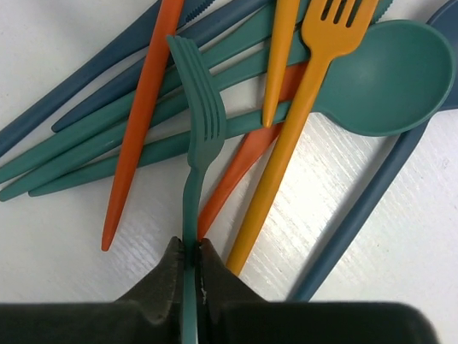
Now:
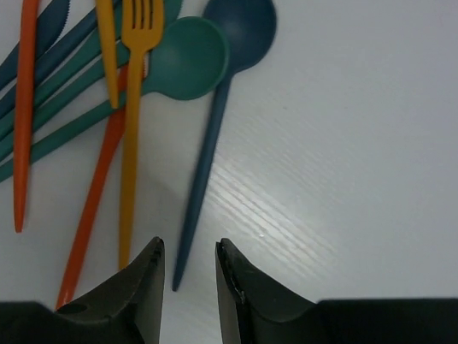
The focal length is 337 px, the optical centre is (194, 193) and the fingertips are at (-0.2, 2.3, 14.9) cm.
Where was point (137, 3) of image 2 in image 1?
out of view
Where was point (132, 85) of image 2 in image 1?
[303, 98]
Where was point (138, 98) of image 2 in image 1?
[305, 119]
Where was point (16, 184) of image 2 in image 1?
[115, 189]
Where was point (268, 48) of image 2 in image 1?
out of view
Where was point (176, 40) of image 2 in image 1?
[377, 52]
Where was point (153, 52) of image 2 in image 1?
[338, 60]
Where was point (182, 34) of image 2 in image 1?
[389, 45]
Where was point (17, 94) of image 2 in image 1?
[144, 74]
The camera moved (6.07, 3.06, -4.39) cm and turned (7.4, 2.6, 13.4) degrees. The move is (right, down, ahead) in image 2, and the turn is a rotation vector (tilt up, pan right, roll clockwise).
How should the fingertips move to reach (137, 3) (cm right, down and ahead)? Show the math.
Match in image 1: out of view, so can't triangulate
Depth by eye ≈ 17.5 cm
Right of the camera = (x - centre x) · depth / focal length = (137 - 194) · 17.5 / 337 = -3.0 cm
Down from the camera = (y - centre y) · depth / focal length = (3 - 193) · 17.5 / 337 = -9.9 cm
From the fingertips = (right, down, depth) - fingertips = (-3.0, -9.9, 17.5) - (-0.2, 2.3, 14.9) = (-2.8, -12.2, 2.6) cm
Is that point where the fingertips would close? no
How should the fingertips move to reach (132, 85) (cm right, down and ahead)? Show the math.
Match in image 1: (303, 98)
Lens distortion: small
Corrected for the turn = (303, 98) rotated by (-7.4, -2.6, -13.4) degrees = (265, 124)
Disparity in x = 265 - 132 = 133 px
Pixels from centre = 265 - 194 = 71 px
Depth = (focal length · move right - pixels from centre · move ahead) / disparity = (337 · 6.07 - 71 · (-4.39)) / 133 = (2045.59 - (-311.69)) / 133 = 2357.28 / 133 = 17.7 cm
Right of the camera = (x - centre x) · depth / focal length = (132 - 194) · 17.7 / 337 = -3.3 cm
Down from the camera = (y - centre y) · depth / focal length = (85 - 193) · 17.7 / 337 = -5.7 cm
From the fingertips = (right, down, depth) - fingertips = (-3.3, -5.7, 17.7) - (-0.2, 2.3, 14.9) = (-3.1, -8.0, 2.8) cm
Is that point where the fingertips would close? no
